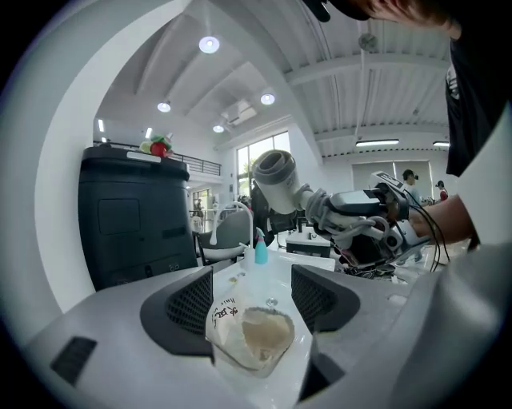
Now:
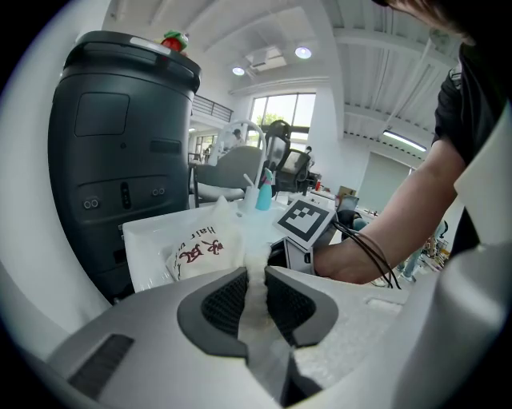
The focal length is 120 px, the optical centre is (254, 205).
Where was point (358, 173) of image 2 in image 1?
[347, 187]
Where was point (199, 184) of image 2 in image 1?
[204, 249]
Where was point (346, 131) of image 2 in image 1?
[324, 155]
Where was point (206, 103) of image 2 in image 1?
[195, 162]
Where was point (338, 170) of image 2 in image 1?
[329, 192]
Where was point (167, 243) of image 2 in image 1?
hidden
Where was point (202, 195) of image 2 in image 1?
[208, 258]
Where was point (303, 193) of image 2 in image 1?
[299, 230]
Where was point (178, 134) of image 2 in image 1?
[182, 220]
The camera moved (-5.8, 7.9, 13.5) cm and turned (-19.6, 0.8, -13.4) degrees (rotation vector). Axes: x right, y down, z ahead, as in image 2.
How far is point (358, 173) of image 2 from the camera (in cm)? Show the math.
Same point in image 1: (347, 187)
Lens distortion: too large to triangulate
Estimated depth ≈ 349.8 cm
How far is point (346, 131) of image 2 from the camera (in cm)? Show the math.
Same point in image 1: (324, 155)
Lens distortion: too large to triangulate
Estimated depth ≈ 329.1 cm
